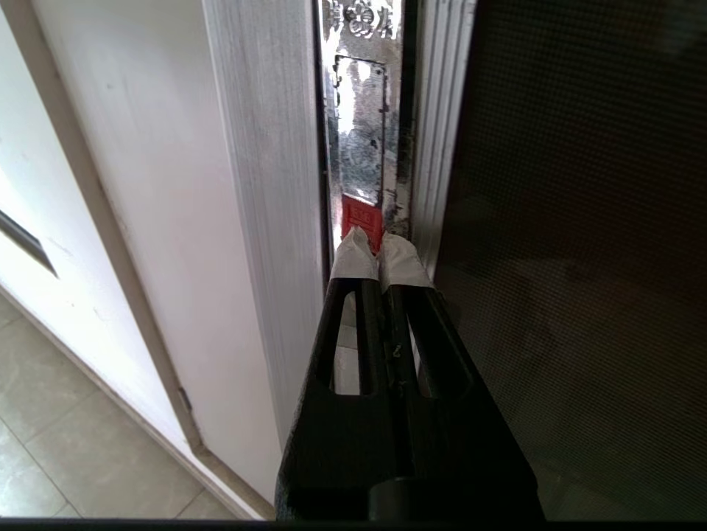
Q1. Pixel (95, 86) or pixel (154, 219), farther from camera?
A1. pixel (154, 219)

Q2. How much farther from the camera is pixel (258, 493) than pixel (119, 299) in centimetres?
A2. roughly 33.9 cm

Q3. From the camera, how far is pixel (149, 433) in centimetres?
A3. roughly 137.1 cm

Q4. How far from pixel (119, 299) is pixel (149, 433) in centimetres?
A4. roughly 70.3 cm

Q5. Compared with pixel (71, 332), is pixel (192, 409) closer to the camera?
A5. yep

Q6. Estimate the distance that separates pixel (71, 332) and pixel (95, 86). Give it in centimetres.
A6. roughly 100.0 cm

